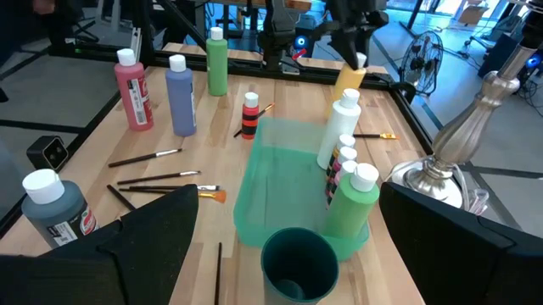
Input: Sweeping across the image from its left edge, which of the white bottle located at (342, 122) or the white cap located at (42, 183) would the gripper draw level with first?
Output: the white cap
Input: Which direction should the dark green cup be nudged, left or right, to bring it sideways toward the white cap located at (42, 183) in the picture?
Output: left
